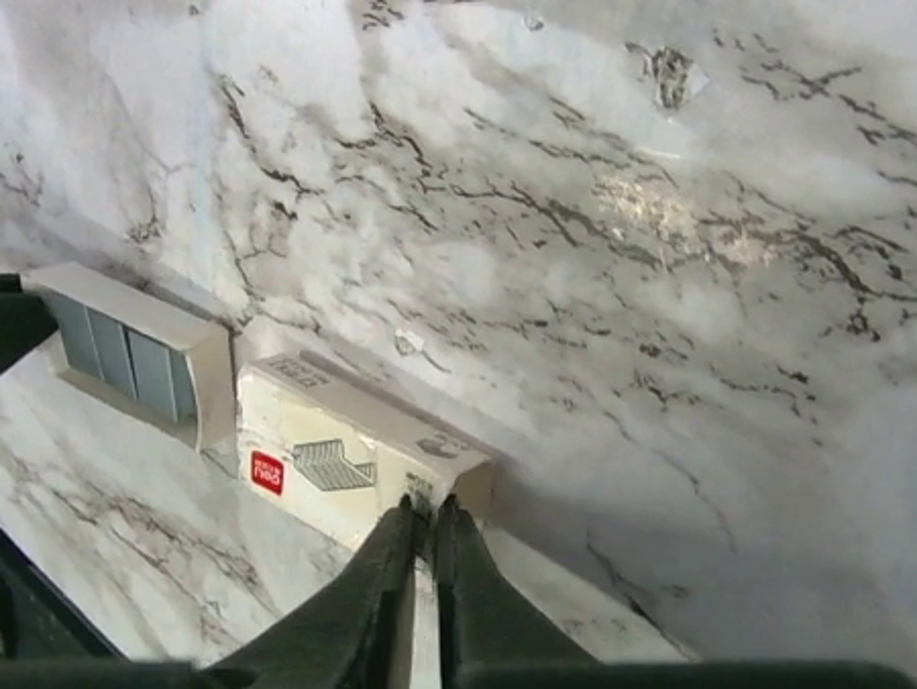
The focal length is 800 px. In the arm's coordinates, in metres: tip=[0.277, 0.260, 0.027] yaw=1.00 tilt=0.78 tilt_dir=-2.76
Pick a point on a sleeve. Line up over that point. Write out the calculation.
Sleeve: at (347, 461)
Where the gripper would land: (471, 497)
Offset right in the image: about -0.018 m
Offset up in the image: about 0.008 m
Image right, in the arm's axes = (cos(yaw), sin(yaw)) = (cos(1.00), sin(1.00)) = (0.540, 0.841)
Image up, in the arm's axes = (-sin(yaw), cos(yaw)) = (-0.841, 0.540)
Move = offset right * image right + offset up * image up = -0.018 * (0.540, 0.841) + 0.008 * (-0.841, 0.540) = (-0.016, -0.011) m
Target = tip + move = (0.277, 0.260) + (-0.016, -0.011) = (0.261, 0.249) m
Length of the move = sqrt((-0.016)^2 + (-0.011)^2) = 0.019 m
Lined up before moving (within 0.02 m)? 0.019 < 0.02, so yes
